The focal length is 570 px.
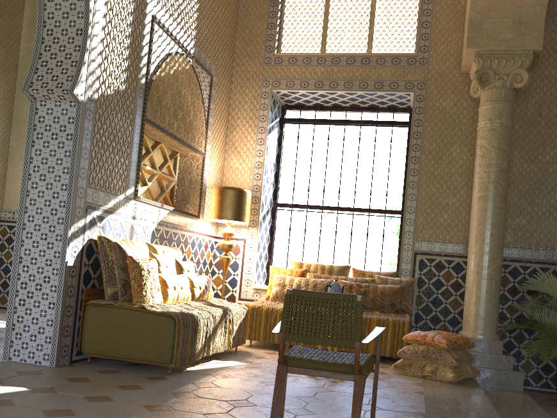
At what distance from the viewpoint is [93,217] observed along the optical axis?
281 inches

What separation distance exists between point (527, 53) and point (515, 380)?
17.5ft

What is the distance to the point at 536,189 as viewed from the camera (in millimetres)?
10173

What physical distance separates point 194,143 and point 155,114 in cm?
156

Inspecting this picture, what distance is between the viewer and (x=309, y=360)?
14.9 feet

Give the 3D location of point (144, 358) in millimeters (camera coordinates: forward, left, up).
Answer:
(6607, 1583, -1767)

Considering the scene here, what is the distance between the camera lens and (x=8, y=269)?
12.5 m

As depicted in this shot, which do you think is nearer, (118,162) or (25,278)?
(25,278)

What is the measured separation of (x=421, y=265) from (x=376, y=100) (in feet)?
11.5

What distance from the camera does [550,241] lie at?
32.8ft

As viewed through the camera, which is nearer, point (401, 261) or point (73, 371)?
point (73, 371)

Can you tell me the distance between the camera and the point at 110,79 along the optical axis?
7416mm

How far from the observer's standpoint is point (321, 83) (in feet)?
37.4

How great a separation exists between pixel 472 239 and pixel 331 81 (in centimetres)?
416

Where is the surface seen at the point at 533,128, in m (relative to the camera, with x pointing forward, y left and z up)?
(10.33, -4.63, 1.45)

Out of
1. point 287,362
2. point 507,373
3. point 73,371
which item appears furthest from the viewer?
point 507,373

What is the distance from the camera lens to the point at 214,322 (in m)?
7.69

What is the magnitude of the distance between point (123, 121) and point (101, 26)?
1223 millimetres

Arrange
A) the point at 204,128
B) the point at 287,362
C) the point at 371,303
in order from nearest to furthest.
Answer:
1. the point at 287,362
2. the point at 371,303
3. the point at 204,128

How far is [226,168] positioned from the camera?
11.6 metres

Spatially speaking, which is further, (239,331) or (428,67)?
(428,67)

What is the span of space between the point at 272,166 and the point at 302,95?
1559 mm

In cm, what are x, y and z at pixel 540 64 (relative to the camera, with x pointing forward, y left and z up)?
(1046, -477, 262)
